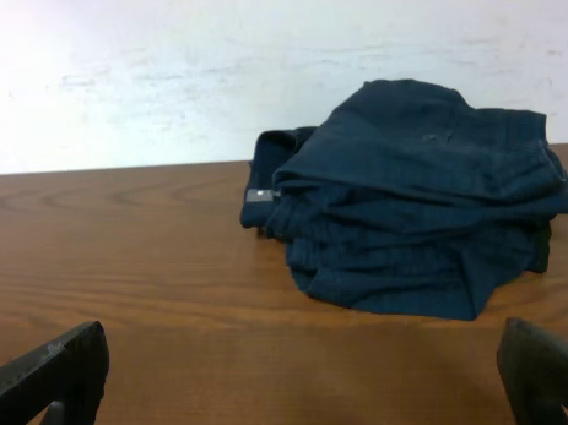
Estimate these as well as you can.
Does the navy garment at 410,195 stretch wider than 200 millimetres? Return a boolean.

true

